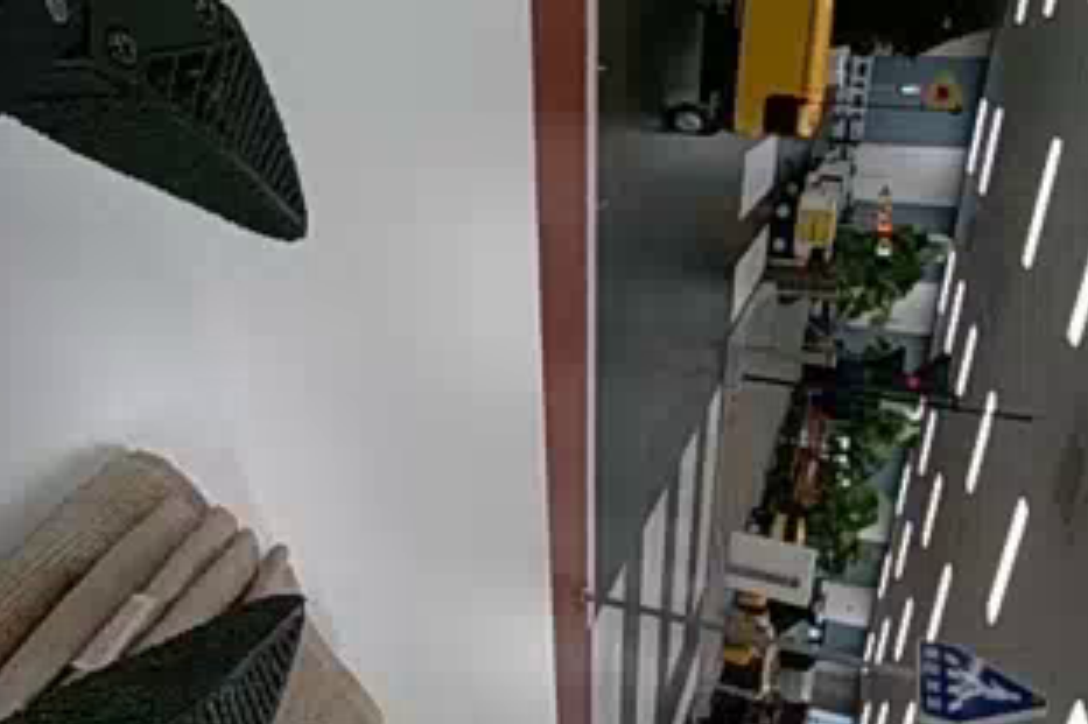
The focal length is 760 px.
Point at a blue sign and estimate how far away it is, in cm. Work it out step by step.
Position in the image: (970, 694)
Opposite edges: (920, 683), (1045, 698)
Apparent size = √((1045 − 920)² + (698 − 683)²) = 126 px
True size ≈ 52.0 cm
Distance = focal length × true size ÷ apparent size = 760 × 52.0 ÷ 126 = 313.7 cm
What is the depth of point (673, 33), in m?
3.879
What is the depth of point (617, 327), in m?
3.726
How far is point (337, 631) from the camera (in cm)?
43.6
